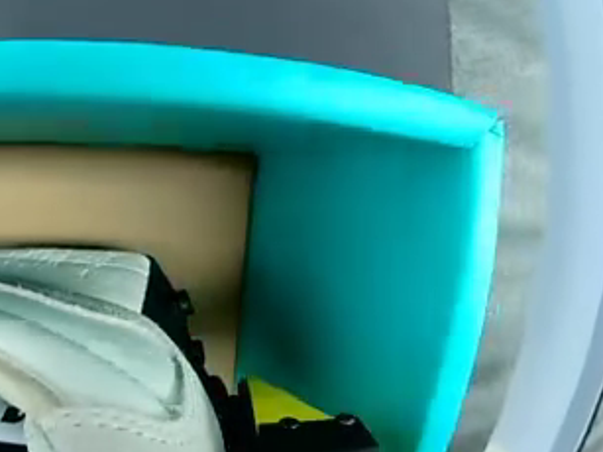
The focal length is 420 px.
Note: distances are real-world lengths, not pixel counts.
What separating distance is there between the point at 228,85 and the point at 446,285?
55mm

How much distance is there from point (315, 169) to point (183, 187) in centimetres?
7.4

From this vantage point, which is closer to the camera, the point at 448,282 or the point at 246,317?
the point at 448,282

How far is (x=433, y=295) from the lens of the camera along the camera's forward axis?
0.08 meters

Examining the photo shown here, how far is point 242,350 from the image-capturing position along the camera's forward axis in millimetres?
194

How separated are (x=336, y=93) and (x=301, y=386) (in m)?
0.11

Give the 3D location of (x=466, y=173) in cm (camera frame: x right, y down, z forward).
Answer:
(3.1, -0.9, 7.3)

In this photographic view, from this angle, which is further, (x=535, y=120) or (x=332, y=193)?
(x=535, y=120)

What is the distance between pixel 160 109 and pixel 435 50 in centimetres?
22.5

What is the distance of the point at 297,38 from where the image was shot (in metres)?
0.20

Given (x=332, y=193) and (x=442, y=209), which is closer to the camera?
(x=442, y=209)

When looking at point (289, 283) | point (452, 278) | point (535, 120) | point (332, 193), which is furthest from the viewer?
point (535, 120)

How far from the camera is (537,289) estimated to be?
32.0 centimetres

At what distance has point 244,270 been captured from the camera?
199 millimetres

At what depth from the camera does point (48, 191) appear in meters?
0.16

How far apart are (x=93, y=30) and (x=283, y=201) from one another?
0.389ft

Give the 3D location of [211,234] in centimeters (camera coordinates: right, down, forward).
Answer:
(-4.2, 0.4, 19.0)

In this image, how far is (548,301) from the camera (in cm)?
33.6

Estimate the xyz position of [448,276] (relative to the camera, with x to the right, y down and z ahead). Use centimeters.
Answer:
(2.9, 1.0, 7.7)

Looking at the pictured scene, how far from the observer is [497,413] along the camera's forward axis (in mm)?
324

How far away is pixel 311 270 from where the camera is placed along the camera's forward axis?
0.14 meters

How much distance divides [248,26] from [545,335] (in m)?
0.37

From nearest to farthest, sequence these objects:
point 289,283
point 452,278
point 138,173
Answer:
point 452,278 < point 289,283 < point 138,173
